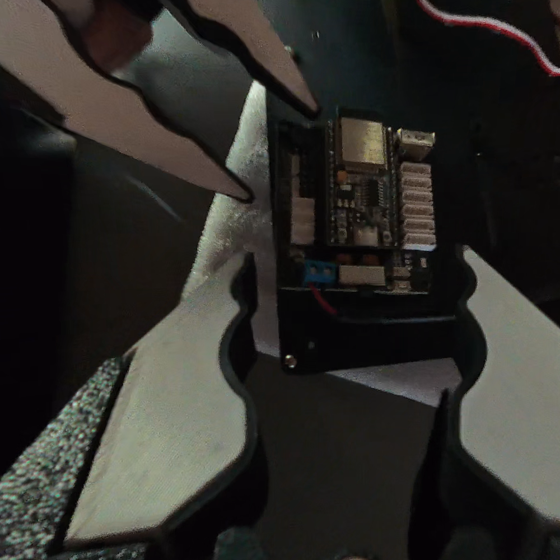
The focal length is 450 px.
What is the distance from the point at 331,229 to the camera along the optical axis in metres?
0.158

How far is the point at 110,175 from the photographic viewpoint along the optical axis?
10.58 inches

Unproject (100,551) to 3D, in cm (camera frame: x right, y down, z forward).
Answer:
(-2.2, 3.6, 6.3)

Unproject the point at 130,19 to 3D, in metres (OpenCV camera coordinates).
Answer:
(-0.058, -0.109, 0.209)

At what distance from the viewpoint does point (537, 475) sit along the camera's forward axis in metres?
0.060

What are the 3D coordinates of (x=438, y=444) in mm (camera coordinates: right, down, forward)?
(65, 65, 168)

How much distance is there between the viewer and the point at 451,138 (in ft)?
0.595

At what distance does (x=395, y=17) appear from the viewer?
19.8cm

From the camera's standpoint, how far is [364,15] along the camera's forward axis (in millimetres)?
212

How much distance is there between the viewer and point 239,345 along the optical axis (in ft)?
0.341

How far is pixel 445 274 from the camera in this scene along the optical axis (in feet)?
0.550

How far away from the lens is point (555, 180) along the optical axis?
160 millimetres
